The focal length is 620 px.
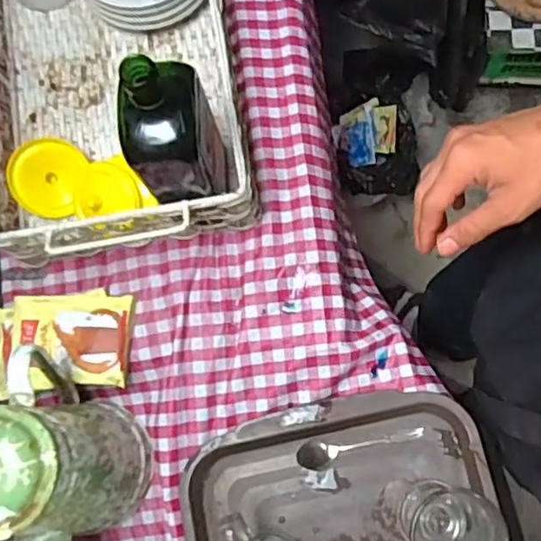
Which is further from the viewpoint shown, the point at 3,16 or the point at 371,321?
the point at 3,16

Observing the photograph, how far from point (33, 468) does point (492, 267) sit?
37.4 centimetres

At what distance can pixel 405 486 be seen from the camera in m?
0.606

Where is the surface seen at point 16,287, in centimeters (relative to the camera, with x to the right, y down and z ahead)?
(-25.8, 2.0, 66.5)

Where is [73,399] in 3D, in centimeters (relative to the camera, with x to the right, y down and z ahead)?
(-18.7, 12.6, 61.4)

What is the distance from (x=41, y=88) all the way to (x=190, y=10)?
184 millimetres

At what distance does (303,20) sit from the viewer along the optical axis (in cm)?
72.1

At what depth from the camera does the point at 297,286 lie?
63.7 centimetres

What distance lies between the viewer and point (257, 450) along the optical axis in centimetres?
62.8

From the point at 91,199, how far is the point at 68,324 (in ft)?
0.412

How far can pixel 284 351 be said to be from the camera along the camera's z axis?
24.73 inches

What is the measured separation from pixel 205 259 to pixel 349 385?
7.86 inches

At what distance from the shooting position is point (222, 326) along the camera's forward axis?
640mm

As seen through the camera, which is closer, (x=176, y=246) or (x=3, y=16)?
(x=176, y=246)

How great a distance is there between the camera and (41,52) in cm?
73.1

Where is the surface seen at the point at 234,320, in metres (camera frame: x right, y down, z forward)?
(-0.034, 0.053, 0.640)

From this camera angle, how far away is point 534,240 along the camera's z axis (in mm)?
454

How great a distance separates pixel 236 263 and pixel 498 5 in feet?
2.474

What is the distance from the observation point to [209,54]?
0.716m

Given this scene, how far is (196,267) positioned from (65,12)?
33.5 cm
